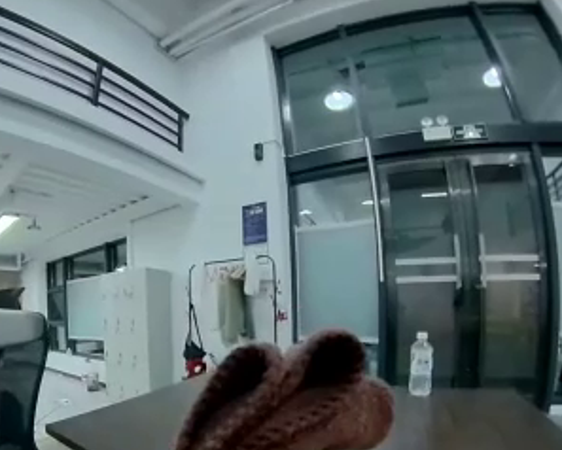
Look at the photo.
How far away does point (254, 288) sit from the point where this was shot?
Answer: About 8.5 ft.
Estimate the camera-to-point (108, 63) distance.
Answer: About 8.6 ft.
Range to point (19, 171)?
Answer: About 6.7 ft.
